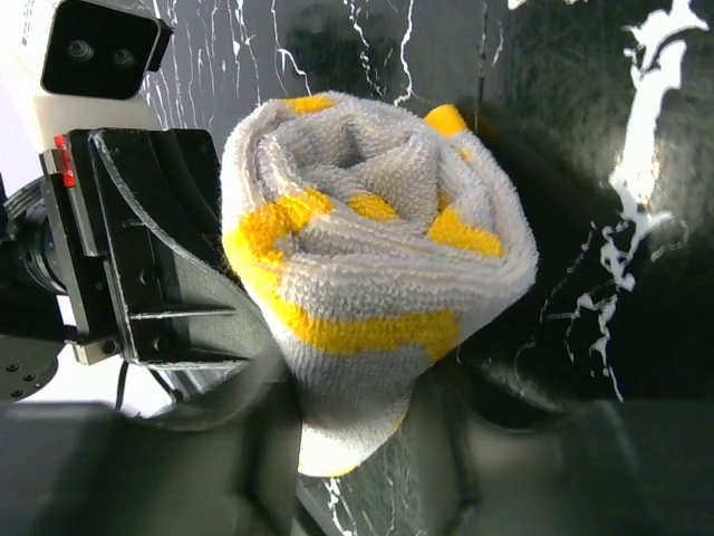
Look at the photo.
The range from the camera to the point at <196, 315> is 7 in.
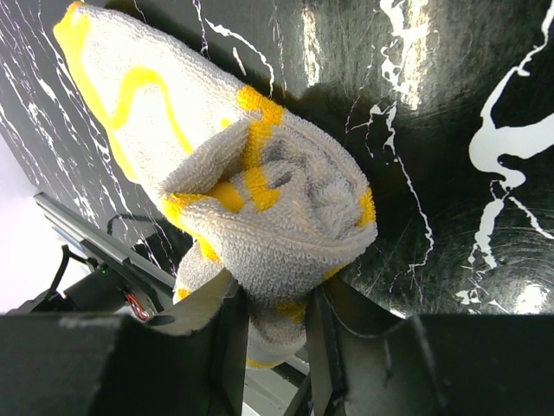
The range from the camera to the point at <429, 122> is 4 in.
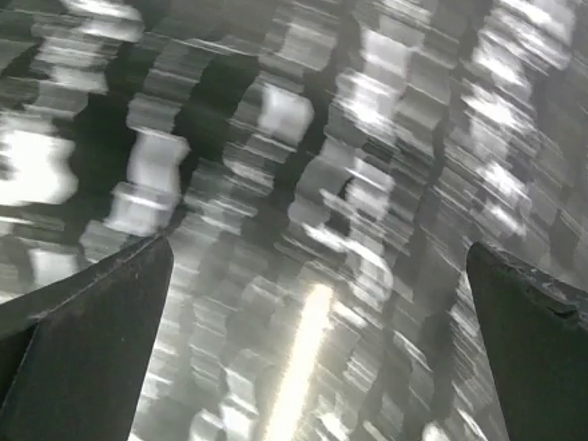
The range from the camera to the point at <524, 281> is 4 in.
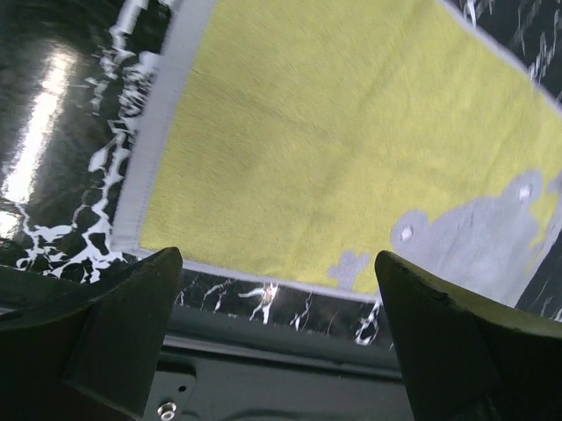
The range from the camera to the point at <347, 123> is 10 in.
